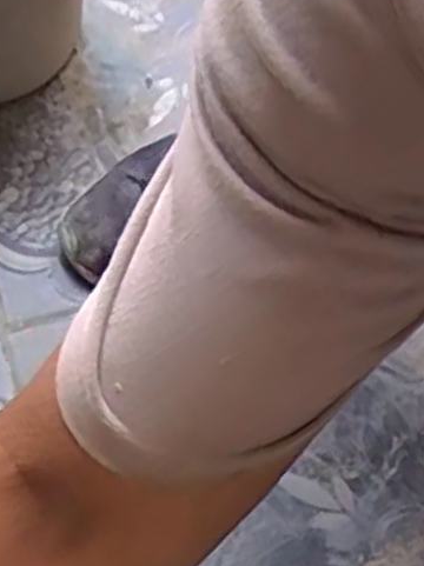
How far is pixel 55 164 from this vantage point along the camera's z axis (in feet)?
2.434

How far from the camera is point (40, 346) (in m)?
0.651

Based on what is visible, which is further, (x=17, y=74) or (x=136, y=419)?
(x=17, y=74)

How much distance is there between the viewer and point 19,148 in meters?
0.749

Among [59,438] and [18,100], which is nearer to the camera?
[59,438]

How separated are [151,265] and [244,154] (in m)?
0.044

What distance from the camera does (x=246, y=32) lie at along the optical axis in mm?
206

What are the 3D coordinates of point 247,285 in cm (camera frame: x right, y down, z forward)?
(0.9, 0.1, 22.5)

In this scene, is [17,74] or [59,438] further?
[17,74]

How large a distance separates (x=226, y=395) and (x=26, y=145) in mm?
562

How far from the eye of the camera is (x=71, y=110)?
0.781m

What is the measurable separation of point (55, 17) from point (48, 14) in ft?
0.034

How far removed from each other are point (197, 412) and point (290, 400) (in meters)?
0.028

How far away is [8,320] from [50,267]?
6.1cm

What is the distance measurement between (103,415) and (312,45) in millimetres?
124

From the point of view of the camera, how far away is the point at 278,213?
218mm

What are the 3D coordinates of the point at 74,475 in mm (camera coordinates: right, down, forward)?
(-46, 65, 272)

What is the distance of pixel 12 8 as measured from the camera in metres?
0.668

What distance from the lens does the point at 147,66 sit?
0.811 meters

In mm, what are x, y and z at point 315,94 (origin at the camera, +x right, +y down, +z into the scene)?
(23, -42, 195)

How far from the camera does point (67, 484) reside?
0.903ft
